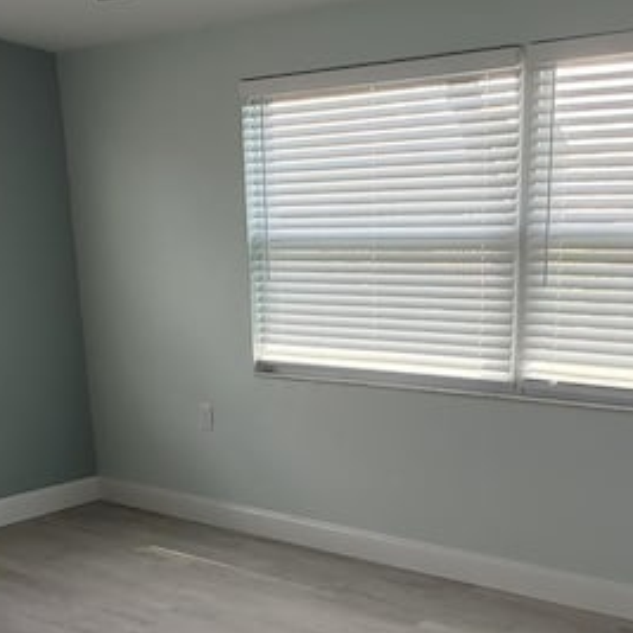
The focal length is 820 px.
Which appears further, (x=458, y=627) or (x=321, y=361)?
(x=321, y=361)

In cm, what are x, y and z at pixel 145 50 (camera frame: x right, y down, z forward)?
(-79, -122, 444)

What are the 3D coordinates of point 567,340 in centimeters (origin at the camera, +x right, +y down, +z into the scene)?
(98, 10, 313)

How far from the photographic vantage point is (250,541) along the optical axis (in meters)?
4.07

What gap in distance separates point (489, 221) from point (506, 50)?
0.60 m

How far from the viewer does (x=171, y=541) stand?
4088 mm

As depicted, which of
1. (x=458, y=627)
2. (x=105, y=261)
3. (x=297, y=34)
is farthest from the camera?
(x=105, y=261)

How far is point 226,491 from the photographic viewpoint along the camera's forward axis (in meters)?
4.31

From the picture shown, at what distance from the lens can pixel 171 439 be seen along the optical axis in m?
4.54

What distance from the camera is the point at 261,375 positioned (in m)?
4.11

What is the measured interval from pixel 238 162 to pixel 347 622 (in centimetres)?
221

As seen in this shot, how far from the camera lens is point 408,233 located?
11.7 ft

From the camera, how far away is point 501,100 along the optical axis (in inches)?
129

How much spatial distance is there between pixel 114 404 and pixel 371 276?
6.16 ft

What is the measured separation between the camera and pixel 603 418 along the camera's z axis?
9.87 feet

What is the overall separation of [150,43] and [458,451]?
8.19ft

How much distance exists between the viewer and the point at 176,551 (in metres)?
3.94

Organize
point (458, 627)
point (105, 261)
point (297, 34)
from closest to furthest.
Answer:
1. point (458, 627)
2. point (297, 34)
3. point (105, 261)

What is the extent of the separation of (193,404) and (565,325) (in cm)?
210

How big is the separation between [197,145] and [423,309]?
1.44 m

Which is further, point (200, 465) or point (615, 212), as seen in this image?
point (200, 465)

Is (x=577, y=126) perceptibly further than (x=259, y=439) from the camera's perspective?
No

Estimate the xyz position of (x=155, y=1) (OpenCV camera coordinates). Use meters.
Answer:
(-0.62, -1.22, 3.78)
